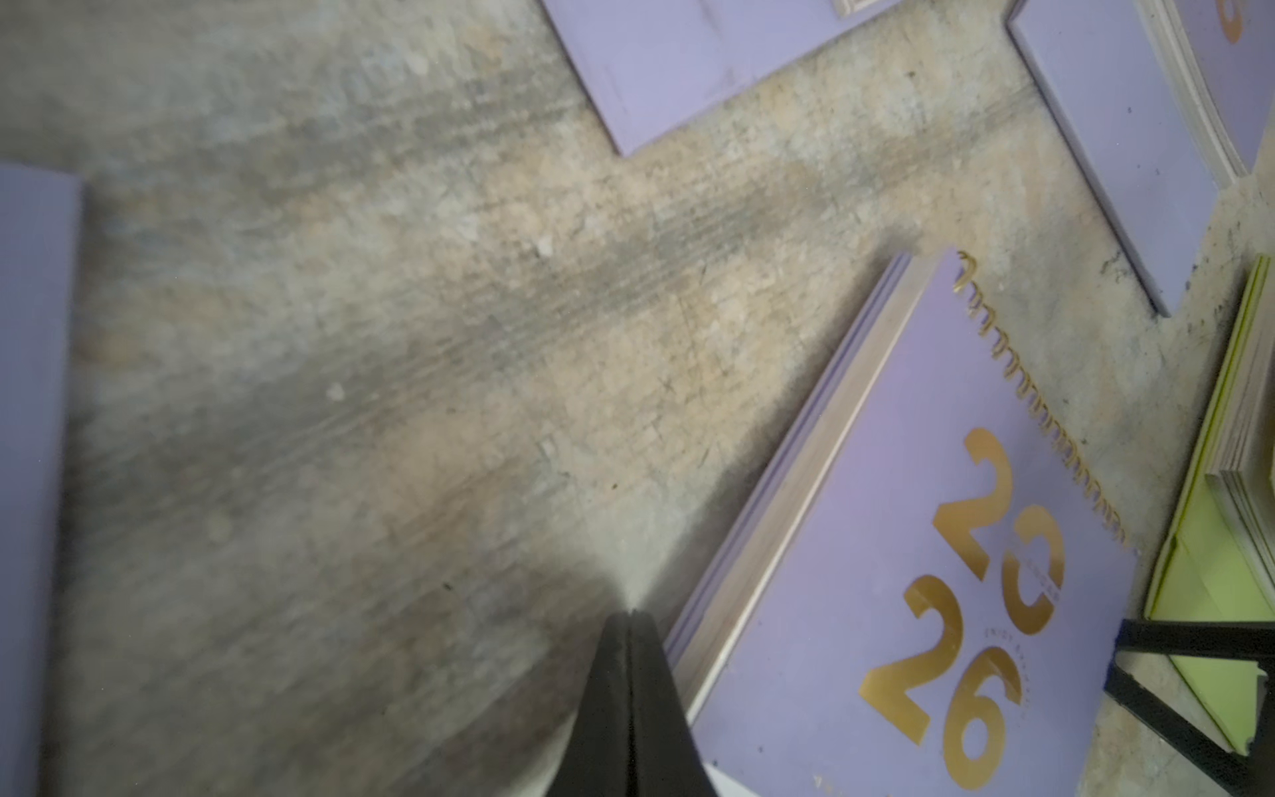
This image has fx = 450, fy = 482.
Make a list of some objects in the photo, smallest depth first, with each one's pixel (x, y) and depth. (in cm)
1. purple cardboard sheet: [648, 68]; 9.7 cm
2. purple cardboard sheet: [867, 582]; 10.6 cm
3. purple cardboard sheet: [1096, 67]; 17.1 cm

